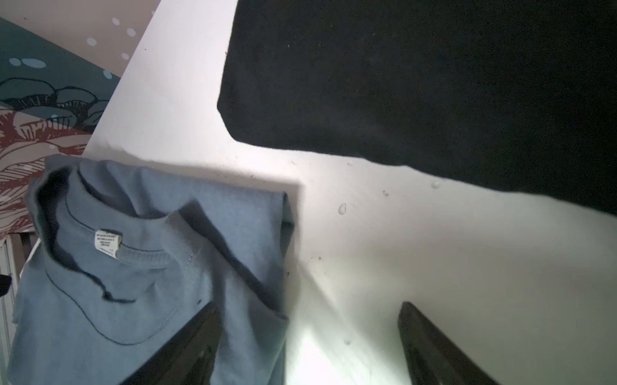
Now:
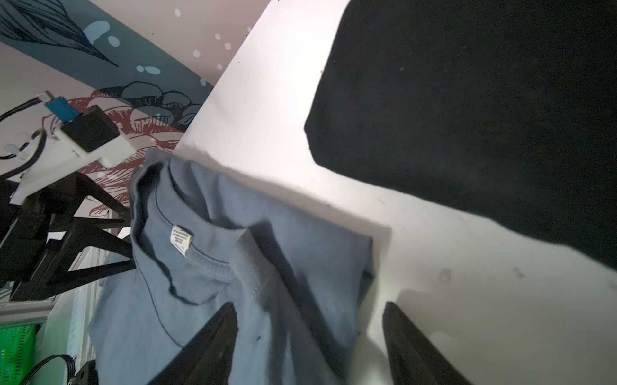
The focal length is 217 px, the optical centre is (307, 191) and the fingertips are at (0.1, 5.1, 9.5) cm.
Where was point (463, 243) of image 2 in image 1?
[352, 181]
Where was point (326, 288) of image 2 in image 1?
[253, 243]
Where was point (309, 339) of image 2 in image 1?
[247, 289]
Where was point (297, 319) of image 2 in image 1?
[234, 276]
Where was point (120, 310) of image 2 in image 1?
[45, 339]
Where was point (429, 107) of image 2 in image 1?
[309, 78]
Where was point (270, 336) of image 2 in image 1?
[209, 296]
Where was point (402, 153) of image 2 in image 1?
[297, 119]
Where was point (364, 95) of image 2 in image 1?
[262, 72]
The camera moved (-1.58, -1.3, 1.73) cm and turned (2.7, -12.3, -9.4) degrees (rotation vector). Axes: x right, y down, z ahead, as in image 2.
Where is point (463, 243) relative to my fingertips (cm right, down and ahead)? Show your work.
Same point in image 1: (352, 181)
Lens distortion: small
Corrected for the turn = (352, 181) rotated by (-2.7, 12.3, 9.4) degrees = (404, 203)
Parallax in x = 404 - 463 = -59 px
Pixels from centre = 404 - 307 = 97 px
Depth = (focal length * move right - pixels from centre * move ahead) / parallax = (217 * (-1.58) - 97 * 1.73) / (-59) = (-342.86 - 167.81) / (-59) = -510.67 / (-59) = 8.7 cm
Right of the camera ≈ 6.2 cm
Down from the camera ≈ 1.9 cm
Offset = (right, down, depth) - fingertips = (6.2, 1.9, 8.7) - (0.1, 5.1, 9.5) = (6.1, -3.2, -0.8) cm
Between the fingers? no
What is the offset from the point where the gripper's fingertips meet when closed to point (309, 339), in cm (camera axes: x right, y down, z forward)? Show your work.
Same point in image 1: (247, 289)
Lens distortion: small
Corrected for the turn = (247, 289) rotated by (-2.7, 12.3, 9.4) degrees = (279, 290)
Parallax in y = 290 - 339 = -49 px
Pixels from centre = 290 - 191 = 99 px
Depth = (focal length * move down - pixels from centre * move ahead) / parallax = (217 * (-1.3) - 99 * 1.73) / (-49) = (-282.1 - 171.27) / (-49) = -453.37 / (-49) = 9.3 cm
Right of the camera ≈ 0.1 cm
Down from the camera ≈ 5.9 cm
Offset = (right, down, depth) - fingertips = (0.1, 5.9, 9.3) - (0.1, 5.1, 9.5) = (0.0, 0.8, -0.2) cm
Between the fingers? yes
